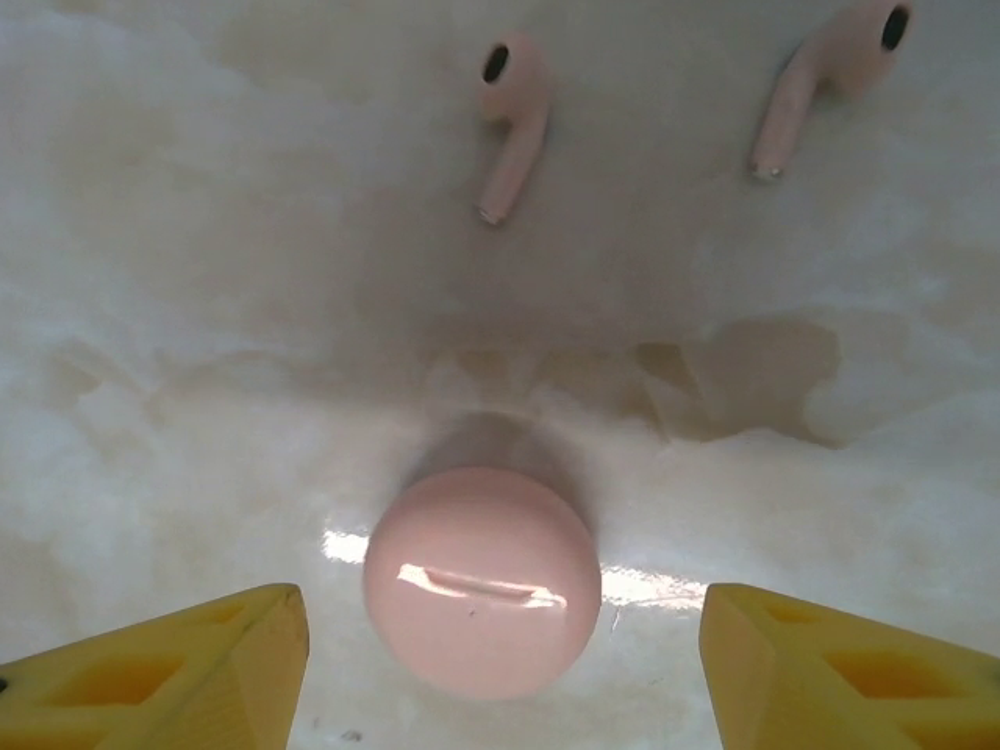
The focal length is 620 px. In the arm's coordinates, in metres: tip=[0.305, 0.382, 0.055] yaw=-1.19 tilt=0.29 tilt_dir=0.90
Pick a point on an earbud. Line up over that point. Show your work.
Earbud: pixel (516, 85)
Where the gripper would land: (522, 541)
Offset right in the picture ≈ -0.002 m
Offset up in the picture ≈ 0.082 m
Picture right, in the arm's axes = (cos(yaw), sin(yaw)) = (cos(-1.19), sin(-1.19)) = (0.372, -0.928)
Picture up, in the arm's axes = (-sin(yaw), cos(yaw)) = (0.928, 0.372)
Move = offset right * picture right + offset up * picture up = -0.002 * (0.372, -0.928) + 0.082 * (0.928, 0.372) = (0.075, 0.032) m
New position = tip + move = (0.305, 0.382) + (0.075, 0.032) = (0.380, 0.414) m
Distance to move = sqrt(0.075^2 + 0.032^2) = 0.082 m
Lined up before the move (within 0.02 m)? 0.082 >= 0.02, so no
